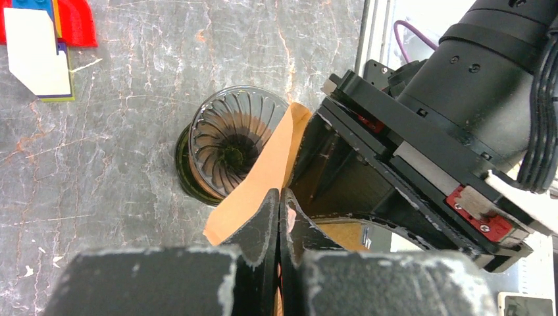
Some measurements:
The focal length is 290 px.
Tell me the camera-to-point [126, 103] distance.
Around 0.361 metres
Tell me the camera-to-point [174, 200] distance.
Around 0.364 metres
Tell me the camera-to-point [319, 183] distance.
Around 0.161 metres
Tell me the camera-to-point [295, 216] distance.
Around 0.102 metres
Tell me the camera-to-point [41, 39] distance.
Around 0.271 metres
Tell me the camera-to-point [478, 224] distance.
Around 0.090 metres
